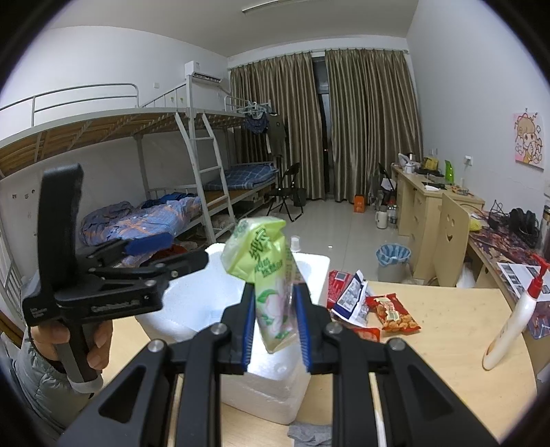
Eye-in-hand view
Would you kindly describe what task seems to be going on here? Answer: A gripper is moving a packaged item at a white container.
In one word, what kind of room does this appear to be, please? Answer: Dormitory
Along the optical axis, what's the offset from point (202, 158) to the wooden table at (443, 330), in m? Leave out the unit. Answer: -2.77
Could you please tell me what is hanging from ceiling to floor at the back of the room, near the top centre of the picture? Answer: Long brown curtains
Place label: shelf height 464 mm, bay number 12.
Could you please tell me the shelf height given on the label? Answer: 464 mm
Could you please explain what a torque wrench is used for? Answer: It is used to tighten a bolt or nut to a specific torque.
